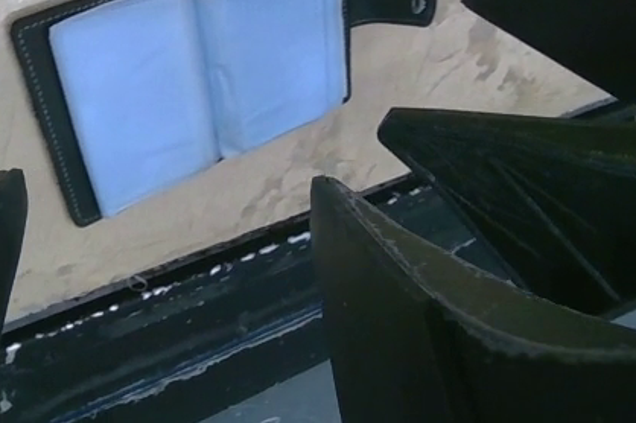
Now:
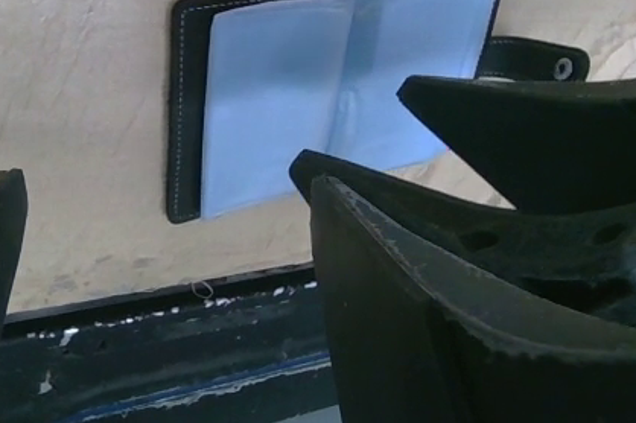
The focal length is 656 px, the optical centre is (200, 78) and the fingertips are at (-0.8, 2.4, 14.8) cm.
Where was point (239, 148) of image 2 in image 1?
[121, 144]
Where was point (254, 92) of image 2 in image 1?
[117, 89]
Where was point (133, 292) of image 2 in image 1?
[66, 300]
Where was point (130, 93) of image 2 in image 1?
out of view
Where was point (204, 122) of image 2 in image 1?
[75, 127]
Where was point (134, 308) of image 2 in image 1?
[72, 314]
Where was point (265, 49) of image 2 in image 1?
[114, 48]
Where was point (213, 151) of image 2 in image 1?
[95, 152]
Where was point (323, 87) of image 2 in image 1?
[187, 70]
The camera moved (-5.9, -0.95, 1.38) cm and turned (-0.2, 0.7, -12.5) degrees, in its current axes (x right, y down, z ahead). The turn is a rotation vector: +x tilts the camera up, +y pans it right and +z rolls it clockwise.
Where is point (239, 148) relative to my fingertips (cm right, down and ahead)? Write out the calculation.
In image 1: (121, 144)
Lens distortion: small
Without the rotation = (121, 144) rotated by (0.2, -0.7, 12.5) degrees = (101, 122)
Shift in x = 101 − 239 = -138 px
Pixels from centre = 101 − 200 = -99 px
Depth = (focal length × move right − pixels from centre × move ahead) / shift = (656 × (-5.9) − (-99) × 1.38) / (-138) = (-3870.4 − (-136.62)) / (-138) = -3733.78 / (-138) = 27.1 cm
Right of the camera = (x − centre x) × depth / focal length = (239 − 200) × 27.1 / 656 = 1.6 cm
Down from the camera = (y − centre y) × depth / focal length = (148 − 78) × 27.1 / 656 = 2.9 cm
From the fingertips = (right, down, depth) − fingertips = (1.6, 2.9, 27.1) − (-0.8, 2.4, 14.8) = (2.4, 0.5, 12.3) cm
If I closed now, would that point be between the fingertips? no
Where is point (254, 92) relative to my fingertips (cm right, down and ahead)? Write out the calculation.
In image 1: (117, 89)
Lens distortion: small
Without the rotation = (117, 89) rotated by (0.2, -0.7, 12.5) degrees = (109, 68)
Shift in x = 109 − 254 = -145 px
Pixels from centre = 109 − 200 = -91 px
Depth = (focal length × move right − pixels from centre × move ahead) / shift = (656 × (-5.9) − (-91) × 1.38) / (-145) = (-3870.4 − (-125.58)) / (-145) = -3744.82 / (-145) = 25.8 cm
Right of the camera = (x − centre x) × depth / focal length = (254 − 200) × 25.8 / 656 = 2.1 cm
Down from the camera = (y − centre y) × depth / focal length = (92 − 78) × 25.8 / 656 = 0.6 cm
From the fingertips = (right, down, depth) − fingertips = (2.1, 0.6, 25.8) − (-0.8, 2.4, 14.8) = (2.9, -1.8, 11.0) cm
If I closed now, would that point be between the fingertips? no
